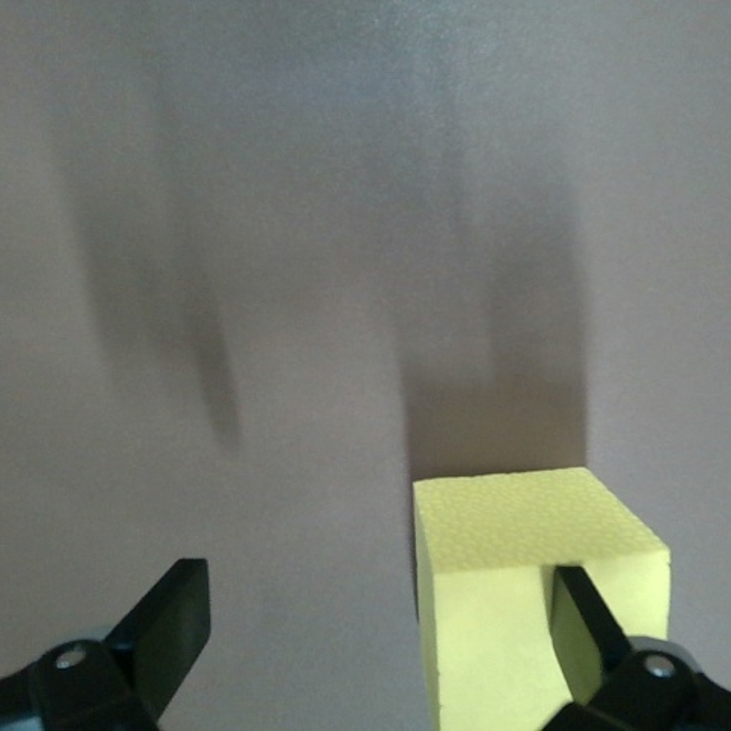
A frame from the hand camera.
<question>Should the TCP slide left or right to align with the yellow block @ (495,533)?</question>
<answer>right</answer>
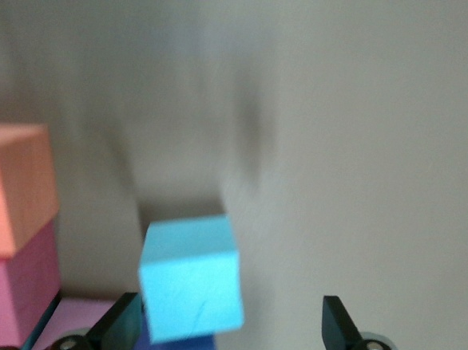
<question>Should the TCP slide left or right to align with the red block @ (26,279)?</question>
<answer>left</answer>
